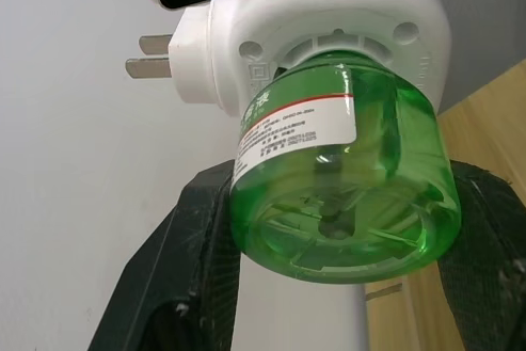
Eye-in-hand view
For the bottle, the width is 3.9 cm.
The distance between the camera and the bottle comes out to 6.8 cm.
